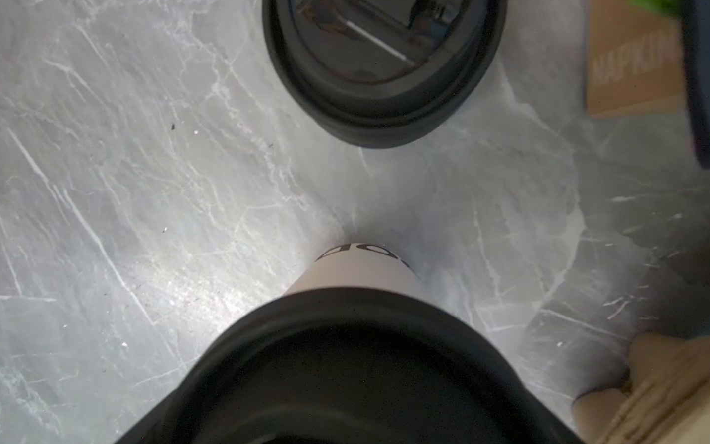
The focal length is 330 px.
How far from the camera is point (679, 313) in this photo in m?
0.176

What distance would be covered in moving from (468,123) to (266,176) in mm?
105

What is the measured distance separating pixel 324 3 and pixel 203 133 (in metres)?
0.096

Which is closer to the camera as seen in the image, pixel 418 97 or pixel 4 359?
pixel 418 97

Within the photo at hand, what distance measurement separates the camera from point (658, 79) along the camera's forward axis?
4.77 inches

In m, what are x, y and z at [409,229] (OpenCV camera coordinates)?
(0.028, 0.004, 0.175)

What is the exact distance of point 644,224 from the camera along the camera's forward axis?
0.170m

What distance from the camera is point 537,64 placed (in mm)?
159

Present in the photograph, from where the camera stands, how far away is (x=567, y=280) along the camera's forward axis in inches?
6.92

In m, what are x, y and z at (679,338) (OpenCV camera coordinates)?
(0.168, 0.056, 0.178)

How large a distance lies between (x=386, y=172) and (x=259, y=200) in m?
0.068

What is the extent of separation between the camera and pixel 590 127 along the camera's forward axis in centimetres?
16.3

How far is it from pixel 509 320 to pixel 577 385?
5.1cm

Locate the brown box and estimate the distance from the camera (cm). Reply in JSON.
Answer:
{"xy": [630, 65], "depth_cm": 13.0}

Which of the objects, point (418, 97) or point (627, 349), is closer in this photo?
point (418, 97)

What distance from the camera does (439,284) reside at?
179 mm

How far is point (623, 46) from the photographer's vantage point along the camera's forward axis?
13.0 cm
